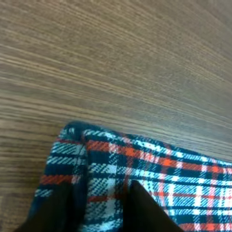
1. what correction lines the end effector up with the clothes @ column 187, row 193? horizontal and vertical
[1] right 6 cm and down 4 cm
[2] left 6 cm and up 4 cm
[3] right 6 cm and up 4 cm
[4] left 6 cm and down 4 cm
1
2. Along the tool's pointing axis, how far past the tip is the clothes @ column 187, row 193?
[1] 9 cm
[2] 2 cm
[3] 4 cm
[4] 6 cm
3
